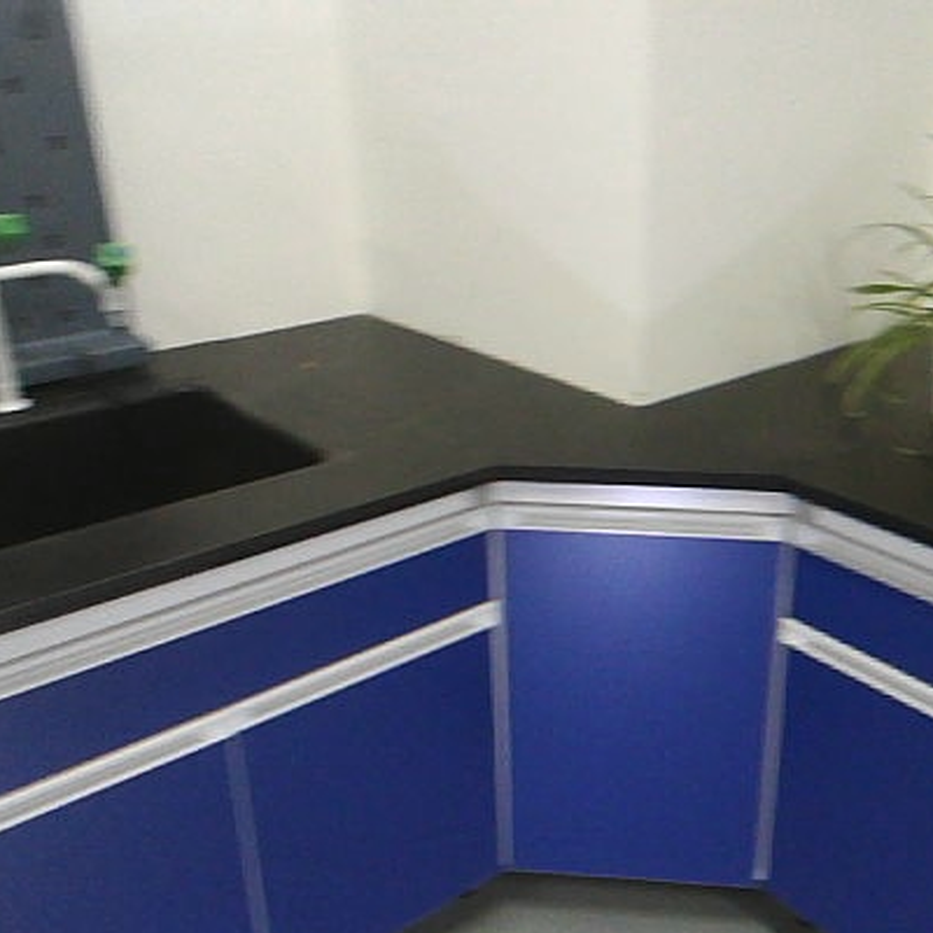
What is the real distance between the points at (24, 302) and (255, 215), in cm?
41.2
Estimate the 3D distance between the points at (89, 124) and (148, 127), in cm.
9.2
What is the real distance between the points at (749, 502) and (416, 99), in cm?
86.2
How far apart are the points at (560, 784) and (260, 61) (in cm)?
125.8
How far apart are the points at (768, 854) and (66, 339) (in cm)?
130.7
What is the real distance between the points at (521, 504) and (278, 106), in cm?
90.0
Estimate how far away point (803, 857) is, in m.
1.61
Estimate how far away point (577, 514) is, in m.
1.50
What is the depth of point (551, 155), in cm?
159.1
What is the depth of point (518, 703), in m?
1.62
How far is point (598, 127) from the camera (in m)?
1.51
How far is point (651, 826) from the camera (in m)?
1.70
